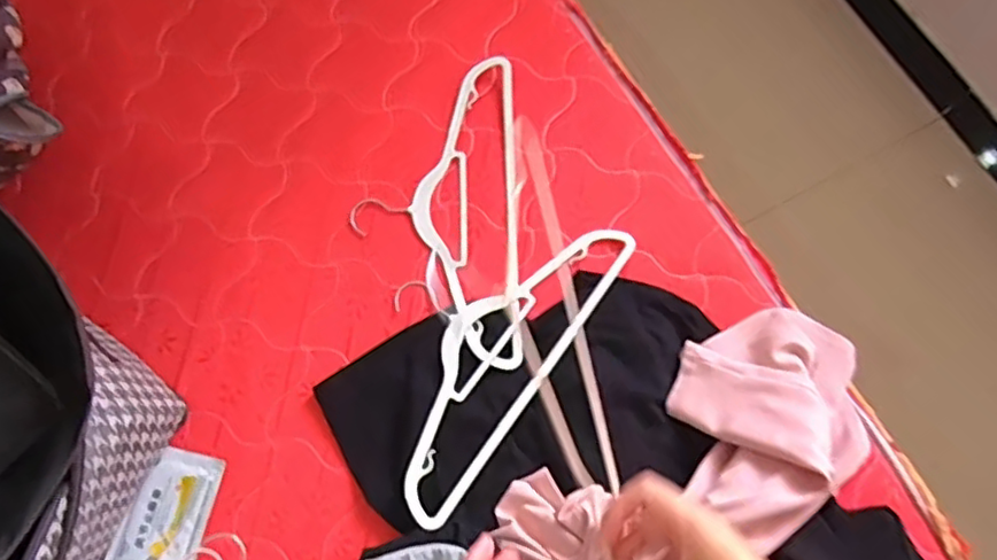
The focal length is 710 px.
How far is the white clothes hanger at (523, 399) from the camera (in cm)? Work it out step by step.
Endpoints: (623, 230), (416, 524)
Actual size: about 41.5 cm
Apparent size = sqrt((623 - 416)^2 + (524 - 230)^2) = 360 px
Distance = focal length * actual size / apparent size = 710 * 41.5 / 360 = 81.8 cm
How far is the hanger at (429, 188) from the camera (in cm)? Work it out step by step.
Endpoints: (492, 55), (496, 366)
Actual size: about 38.9 cm
Apparent size = sqrt((496 - 492)^2 + (366 - 55)^2) = 311 px
Distance = focal length * actual size / apparent size = 710 * 38.9 / 311 = 88.8 cm
